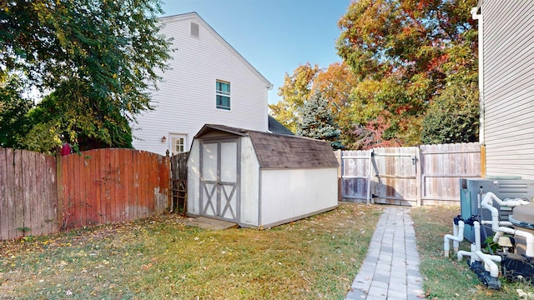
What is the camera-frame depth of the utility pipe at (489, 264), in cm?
297.1
